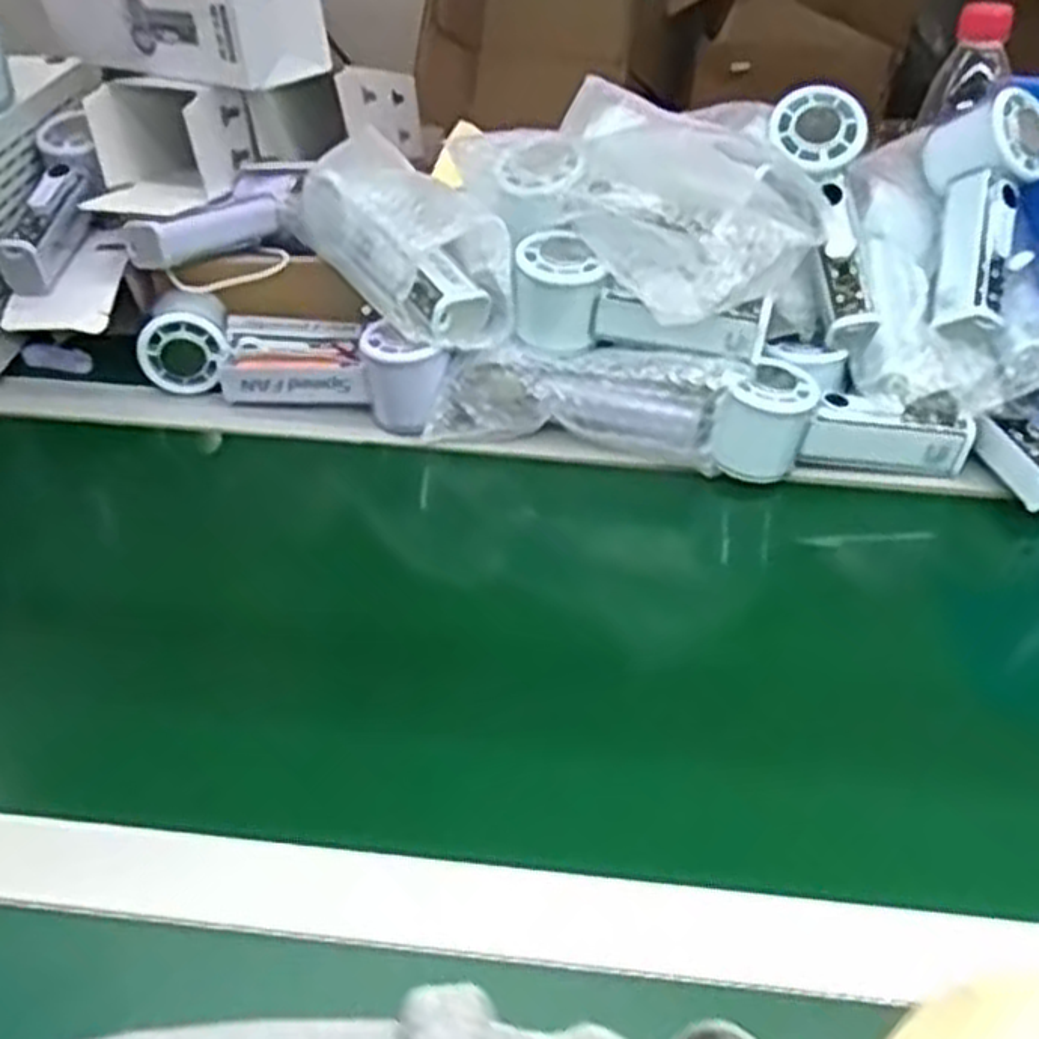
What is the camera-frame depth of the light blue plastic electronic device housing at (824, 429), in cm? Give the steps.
Edge pixels: (720, 397), (959, 474)
Actual size across the line of sight ≈ 15.2 cm
Size in the image = √((959 - 720)² + (474 - 397)²) = 251 px
Focal length ≈ 1100 px
Distance from the camera = focal length × actual size / size in the image = 1100 × 15.2 / 251 = 66.6 cm
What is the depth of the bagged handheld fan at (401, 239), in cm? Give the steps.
Edge pixels: (316, 162), (510, 332)
Actual size across the line of sight ≈ 16.6 cm
Size in the image = √((510 - 316)² + (332 - 162)²) = 258 px
Distance from the camera = focal length × actual size / size in the image = 1100 × 16.6 / 258 = 70.8 cm
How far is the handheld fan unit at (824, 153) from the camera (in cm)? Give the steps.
Edge pixels: (816, 84), (829, 349)
Actual size across the line of sight ≈ 16.0 cm
Size in the image = √((829 - 816)² + (349 - 84)²) = 265 px
Distance from the camera = focal length × actual size / size in the image = 1100 × 16.0 / 265 = 66.4 cm
